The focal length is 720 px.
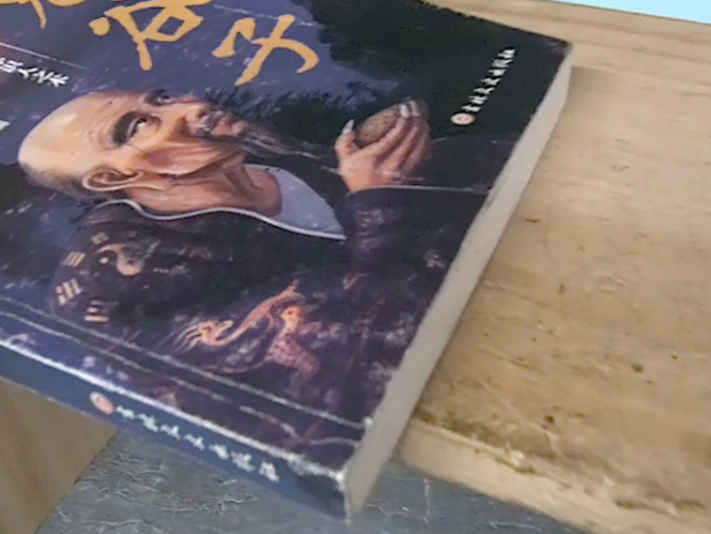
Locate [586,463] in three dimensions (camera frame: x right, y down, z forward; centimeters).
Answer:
(4.1, 3.2, 12.6)

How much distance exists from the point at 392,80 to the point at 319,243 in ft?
0.215

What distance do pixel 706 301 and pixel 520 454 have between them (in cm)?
5.8

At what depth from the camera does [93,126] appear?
0.182 m

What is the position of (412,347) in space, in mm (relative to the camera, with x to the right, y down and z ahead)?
(10, 13, 125)

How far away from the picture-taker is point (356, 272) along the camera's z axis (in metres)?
0.139

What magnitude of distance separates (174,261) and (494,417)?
0.224 feet

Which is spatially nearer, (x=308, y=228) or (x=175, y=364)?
(x=175, y=364)

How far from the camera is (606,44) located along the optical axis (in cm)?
24.5

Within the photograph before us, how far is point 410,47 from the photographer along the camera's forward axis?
8.08 inches

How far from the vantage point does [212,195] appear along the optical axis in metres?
0.160

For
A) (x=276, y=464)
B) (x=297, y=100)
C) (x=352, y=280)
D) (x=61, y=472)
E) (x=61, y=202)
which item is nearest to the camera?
(x=276, y=464)

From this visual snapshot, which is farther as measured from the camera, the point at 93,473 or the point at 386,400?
the point at 93,473

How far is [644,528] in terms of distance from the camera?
0.118 metres

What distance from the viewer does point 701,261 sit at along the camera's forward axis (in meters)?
0.162

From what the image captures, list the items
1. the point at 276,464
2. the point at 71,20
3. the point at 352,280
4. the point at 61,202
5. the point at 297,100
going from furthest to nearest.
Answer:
the point at 71,20 → the point at 297,100 → the point at 61,202 → the point at 352,280 → the point at 276,464

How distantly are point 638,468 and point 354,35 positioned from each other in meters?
0.139

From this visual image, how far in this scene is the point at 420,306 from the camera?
0.130 metres

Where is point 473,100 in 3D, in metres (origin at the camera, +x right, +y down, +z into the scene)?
(0.031, -0.041, 0.182)

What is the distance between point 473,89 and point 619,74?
0.073 metres

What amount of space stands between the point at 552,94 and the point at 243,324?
10.6 cm

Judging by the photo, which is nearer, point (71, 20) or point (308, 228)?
point (308, 228)

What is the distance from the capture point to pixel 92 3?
22.0 cm
